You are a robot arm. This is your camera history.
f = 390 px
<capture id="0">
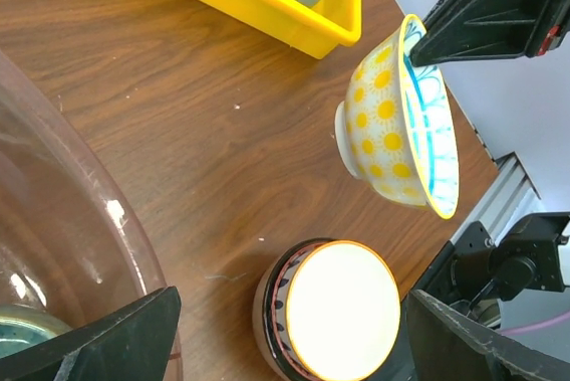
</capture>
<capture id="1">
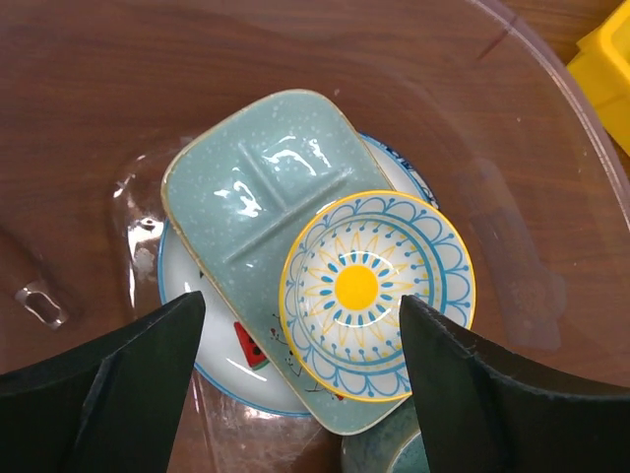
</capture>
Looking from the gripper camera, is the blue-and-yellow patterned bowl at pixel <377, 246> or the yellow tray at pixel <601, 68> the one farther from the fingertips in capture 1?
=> yellow tray
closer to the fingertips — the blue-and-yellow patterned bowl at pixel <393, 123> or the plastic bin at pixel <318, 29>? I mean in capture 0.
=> blue-and-yellow patterned bowl
